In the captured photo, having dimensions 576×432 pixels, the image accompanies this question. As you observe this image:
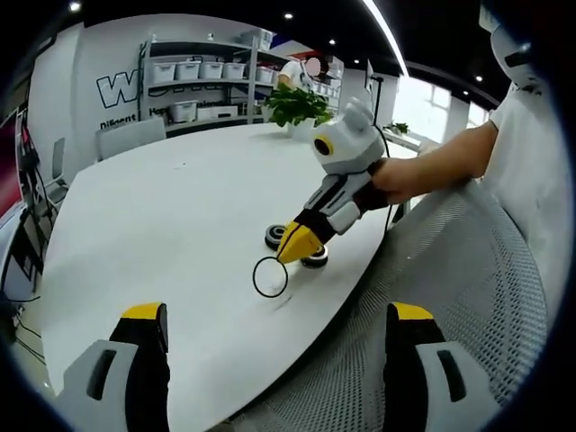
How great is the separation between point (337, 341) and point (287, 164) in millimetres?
530

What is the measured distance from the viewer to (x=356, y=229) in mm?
341

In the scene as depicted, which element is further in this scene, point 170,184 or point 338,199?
point 170,184

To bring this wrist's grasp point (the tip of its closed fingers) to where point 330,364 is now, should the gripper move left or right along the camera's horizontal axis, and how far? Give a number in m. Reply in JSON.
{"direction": "right", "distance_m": 0.045}

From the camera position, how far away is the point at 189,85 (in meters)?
1.850

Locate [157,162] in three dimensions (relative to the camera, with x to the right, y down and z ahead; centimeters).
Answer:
(-48.3, -22.2, 58.4)

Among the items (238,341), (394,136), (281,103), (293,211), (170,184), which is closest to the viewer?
(238,341)

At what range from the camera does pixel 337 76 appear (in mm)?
3498

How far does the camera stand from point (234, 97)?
247.9 centimetres

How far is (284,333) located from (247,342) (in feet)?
0.133

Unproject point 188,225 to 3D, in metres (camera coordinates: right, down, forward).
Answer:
(-0.169, 0.008, 0.308)

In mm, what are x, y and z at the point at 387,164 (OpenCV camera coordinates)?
(126, -69, 202)

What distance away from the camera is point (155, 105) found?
5.738 feet

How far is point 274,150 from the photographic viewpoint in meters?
0.729

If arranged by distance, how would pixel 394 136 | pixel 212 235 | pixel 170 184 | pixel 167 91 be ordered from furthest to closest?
pixel 394 136
pixel 167 91
pixel 170 184
pixel 212 235

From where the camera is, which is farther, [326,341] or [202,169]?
[202,169]

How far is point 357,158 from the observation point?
0.180m

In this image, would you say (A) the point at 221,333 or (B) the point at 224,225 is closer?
(A) the point at 221,333

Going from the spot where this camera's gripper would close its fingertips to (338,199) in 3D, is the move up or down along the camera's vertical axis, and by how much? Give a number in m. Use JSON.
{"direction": "up", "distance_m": 0.081}

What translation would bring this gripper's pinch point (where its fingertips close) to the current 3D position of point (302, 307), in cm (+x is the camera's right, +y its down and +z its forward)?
(1.8, 4.3, 9.1)

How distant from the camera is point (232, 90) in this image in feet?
7.867

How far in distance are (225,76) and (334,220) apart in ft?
8.539

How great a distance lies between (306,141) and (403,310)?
0.980 metres

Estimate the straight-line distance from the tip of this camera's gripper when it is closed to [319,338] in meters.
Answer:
0.104

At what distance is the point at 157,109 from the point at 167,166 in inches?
87.68

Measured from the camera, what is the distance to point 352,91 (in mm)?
4223

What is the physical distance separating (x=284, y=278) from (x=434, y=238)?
0.736ft
